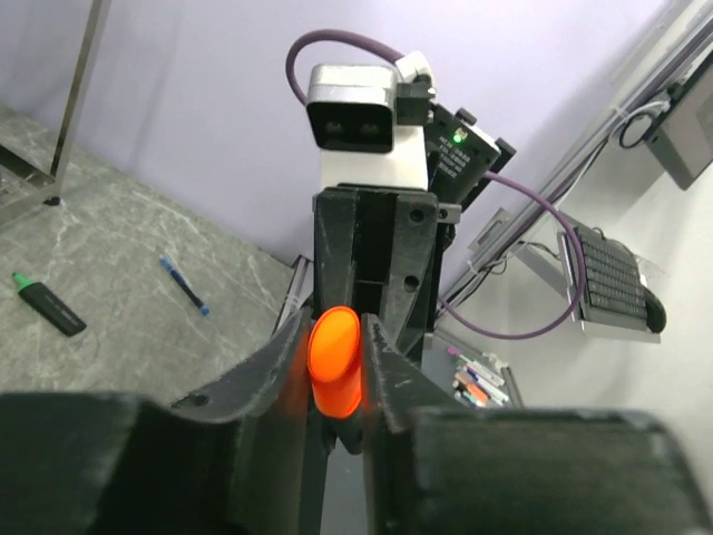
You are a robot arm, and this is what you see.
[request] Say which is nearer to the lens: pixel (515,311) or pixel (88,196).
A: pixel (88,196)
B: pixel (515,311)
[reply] A
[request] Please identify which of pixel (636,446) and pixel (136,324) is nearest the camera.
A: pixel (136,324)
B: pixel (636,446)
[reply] B
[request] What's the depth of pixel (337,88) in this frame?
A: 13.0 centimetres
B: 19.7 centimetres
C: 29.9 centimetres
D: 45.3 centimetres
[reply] B
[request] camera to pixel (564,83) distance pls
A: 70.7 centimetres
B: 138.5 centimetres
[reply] A
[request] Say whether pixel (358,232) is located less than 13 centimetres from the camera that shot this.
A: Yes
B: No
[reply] B
